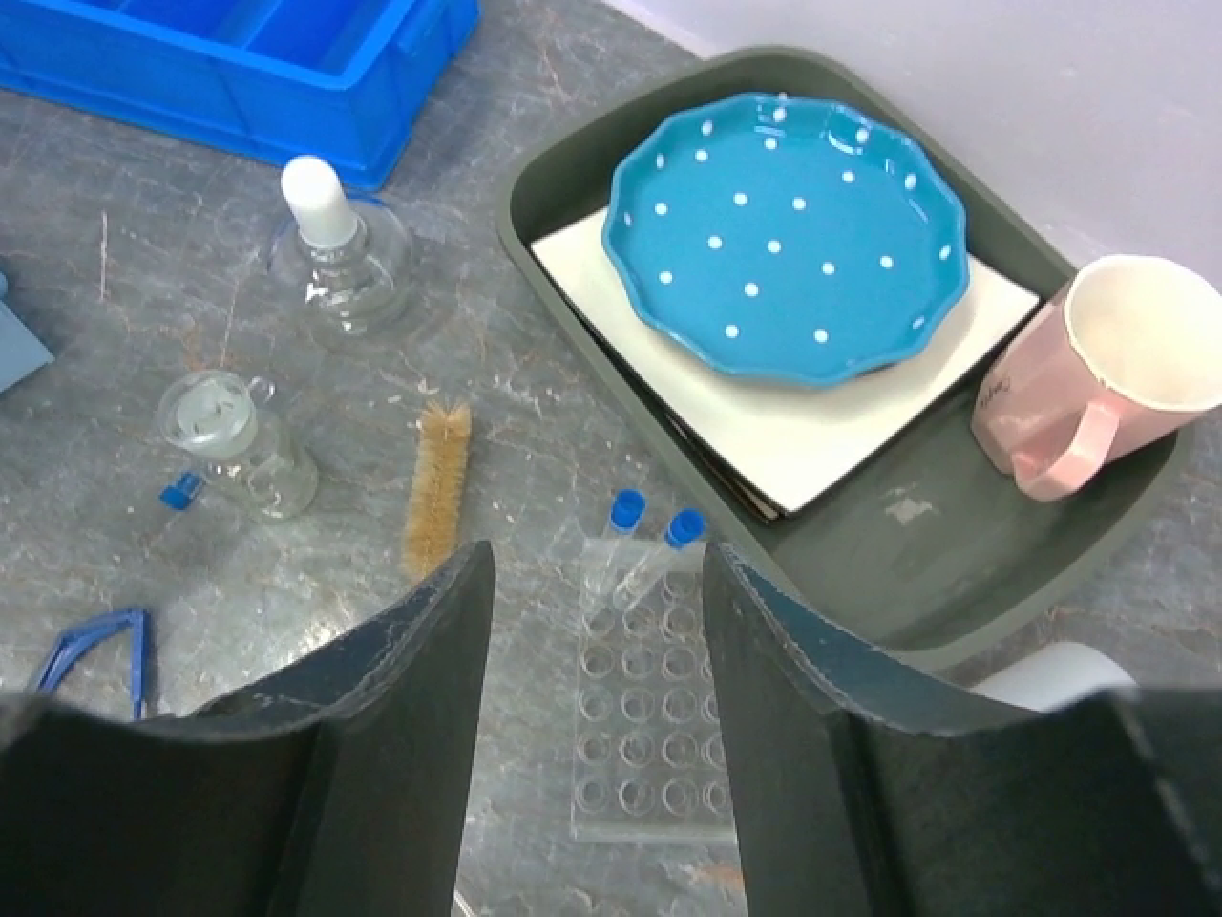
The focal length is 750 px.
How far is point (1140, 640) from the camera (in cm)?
39.1
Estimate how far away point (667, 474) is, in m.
0.41
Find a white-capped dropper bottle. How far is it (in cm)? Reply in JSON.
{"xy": [340, 253], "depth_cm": 38.8}
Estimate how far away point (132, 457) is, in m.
0.40
